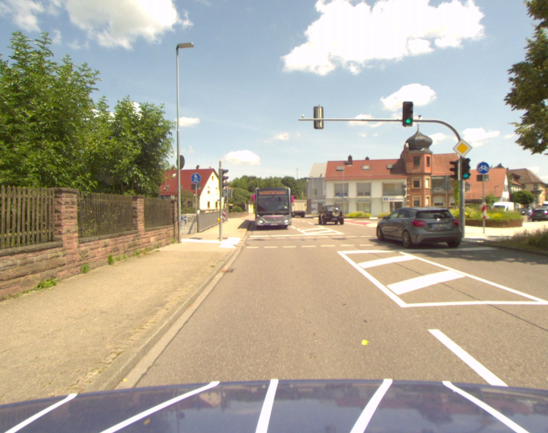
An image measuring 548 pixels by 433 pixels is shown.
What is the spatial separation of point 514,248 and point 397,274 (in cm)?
609

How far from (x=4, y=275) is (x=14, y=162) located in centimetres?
204

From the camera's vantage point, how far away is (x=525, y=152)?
1294cm

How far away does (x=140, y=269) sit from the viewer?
8.65 m

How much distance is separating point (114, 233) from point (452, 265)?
357 inches

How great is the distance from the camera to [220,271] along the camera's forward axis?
8.63 m

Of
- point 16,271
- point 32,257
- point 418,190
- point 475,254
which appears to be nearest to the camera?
point 16,271

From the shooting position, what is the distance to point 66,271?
6.73 m

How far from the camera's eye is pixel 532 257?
388 inches

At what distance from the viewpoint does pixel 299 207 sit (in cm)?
5598

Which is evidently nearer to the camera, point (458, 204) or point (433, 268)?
point (433, 268)

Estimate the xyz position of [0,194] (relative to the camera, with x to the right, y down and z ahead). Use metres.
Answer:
(-4.91, -0.40, 6.05)

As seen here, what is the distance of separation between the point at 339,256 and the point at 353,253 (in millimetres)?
784

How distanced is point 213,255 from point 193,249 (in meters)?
1.70

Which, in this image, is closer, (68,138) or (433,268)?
(68,138)

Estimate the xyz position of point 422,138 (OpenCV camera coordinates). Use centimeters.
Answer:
(2208, -1161, 4971)

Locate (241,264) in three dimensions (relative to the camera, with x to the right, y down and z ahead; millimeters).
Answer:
(-980, 1427, 10083)

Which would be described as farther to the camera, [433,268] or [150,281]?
[433,268]

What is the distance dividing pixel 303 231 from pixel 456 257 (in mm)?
12509

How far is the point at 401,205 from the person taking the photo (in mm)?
52786

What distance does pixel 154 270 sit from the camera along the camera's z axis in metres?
8.65

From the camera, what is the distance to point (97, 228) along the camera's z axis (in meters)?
8.24

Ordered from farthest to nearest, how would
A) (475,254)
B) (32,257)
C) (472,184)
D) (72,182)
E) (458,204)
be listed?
(472,184), (458,204), (475,254), (72,182), (32,257)
